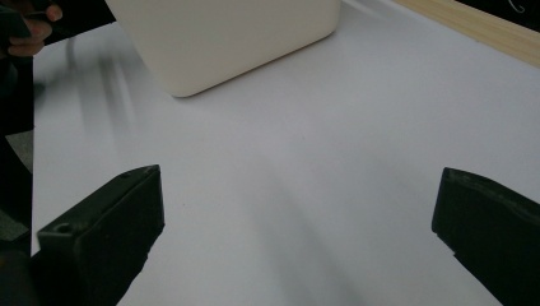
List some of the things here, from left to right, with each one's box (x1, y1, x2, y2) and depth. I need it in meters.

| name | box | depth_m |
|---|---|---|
| white plastic bin | [106, 0, 340, 97] | 0.280 |
| light wooden strip | [394, 0, 540, 68] | 0.339 |

